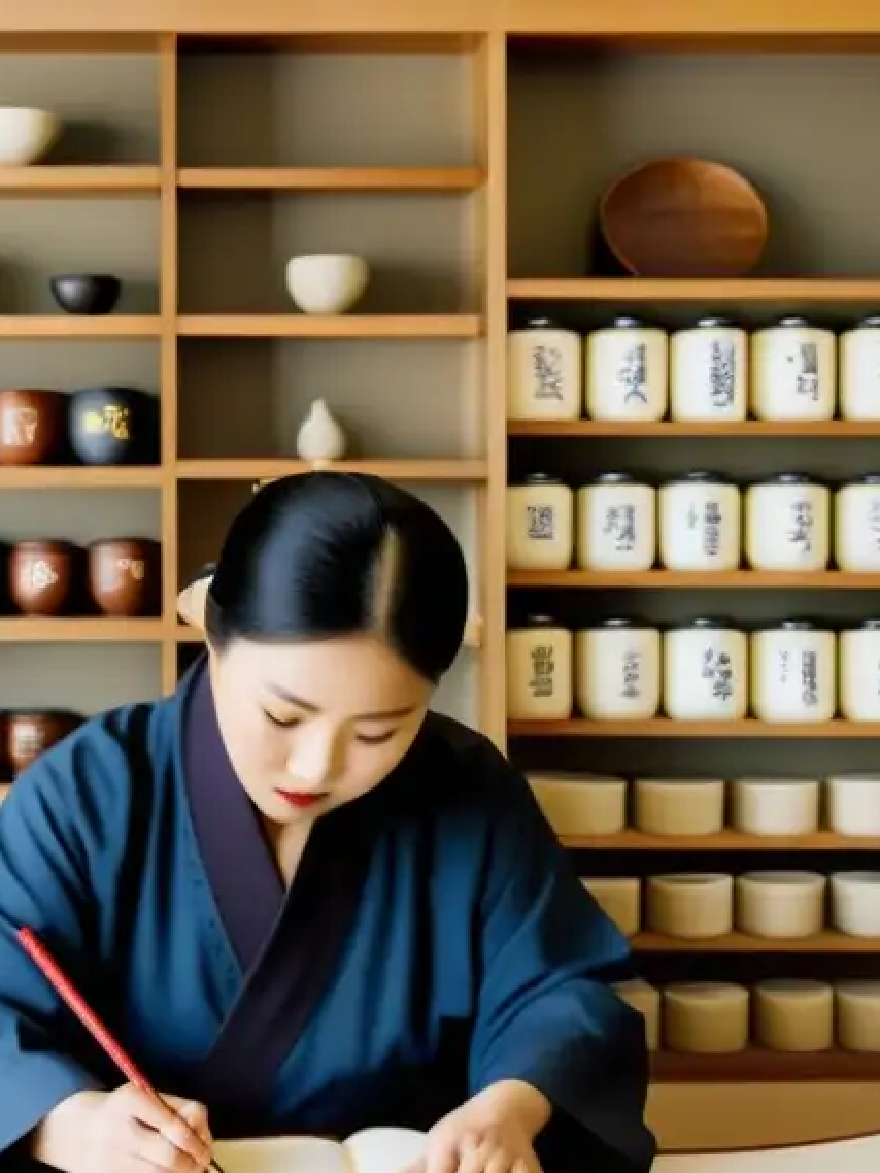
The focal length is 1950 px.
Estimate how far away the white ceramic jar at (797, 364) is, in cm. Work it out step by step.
Edge pixels: (792, 317), (792, 423)
Actual span ≈ 19.3 cm
Apparent span = 423 − 317 = 106 px
Depth = focal length × actual span ÷ apparent span = 1950 × 19.3 ÷ 106 = 355.0 cm
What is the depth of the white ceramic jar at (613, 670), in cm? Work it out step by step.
Edge pixels: (618, 620), (618, 721)
Actual span ≈ 18.7 cm
Apparent span = 721 − 620 = 101 px
Depth = focal length × actual span ÷ apparent span = 1950 × 18.7 ÷ 101 = 361.0 cm
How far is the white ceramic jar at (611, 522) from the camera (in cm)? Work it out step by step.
Edge pixels: (614, 473), (614, 572)
Actual span ≈ 18.1 cm
Apparent span = 572 − 473 = 99 px
Depth = focal length × actual span ÷ apparent span = 1950 × 18.1 ÷ 99 = 356.5 cm
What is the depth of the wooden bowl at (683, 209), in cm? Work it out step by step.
Edge pixels: (597, 216), (769, 216)
Actual span ≈ 33.0 cm
Apparent span = 769 − 597 = 172 px
Depth = focal length × actual span ÷ apparent span = 1950 × 33.0 ÷ 172 = 374.1 cm
